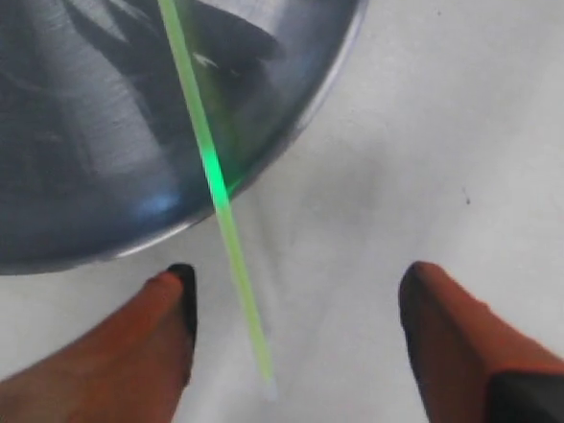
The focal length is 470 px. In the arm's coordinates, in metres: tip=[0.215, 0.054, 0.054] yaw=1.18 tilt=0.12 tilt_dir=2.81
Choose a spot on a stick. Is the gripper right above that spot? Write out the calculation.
Stick: pixel (206, 160)
Where the gripper would land: (303, 221)
Error right in the image ≈ -0.035 m
Error up in the image ≈ 0.024 m
Image right, in the arm's axes = (cos(yaw), sin(yaw)) = (cos(1.18), sin(1.18)) = (0.381, 0.925)
Image up, in the arm's axes = (-sin(yaw), cos(yaw)) = (-0.925, 0.381)
Move = error right * image right + error up * image up = -0.035 * (0.381, 0.925) + 0.024 * (-0.925, 0.381) = (-0.036, -0.023) m
Goal = tip + move = (0.215, 0.054) + (-0.036, -0.023) = (0.179, 0.031) m
Distance to move = sqrt((-0.036)^2 + (-0.023)^2) = 0.043 m
Lined up (within 0.02 m)? 0.043 >= 0.02, so no
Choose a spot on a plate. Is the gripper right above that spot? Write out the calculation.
Plate: pixel (86, 153)
Where the gripper would land: (303, 221)
Error right in the image ≈ -0.077 m
Error up in the image ≈ 0.024 m
Image right, in the arm's axes = (cos(yaw), sin(yaw)) = (cos(1.18), sin(1.18)) = (0.381, 0.925)
Image up, in the arm's axes = (-sin(yaw), cos(yaw)) = (-0.925, 0.381)
Move = error right * image right + error up * image up = -0.077 * (0.381, 0.925) + 0.024 * (-0.925, 0.381) = (-0.052, -0.062) m
Goal = tip + move = (0.215, 0.054) + (-0.052, -0.062) = (0.163, -0.008) m
Distance to move = sqrt((-0.052)^2 + (-0.062)^2) = 0.081 m
Lined up (within 0.02 m)? 0.081 >= 0.02, so no
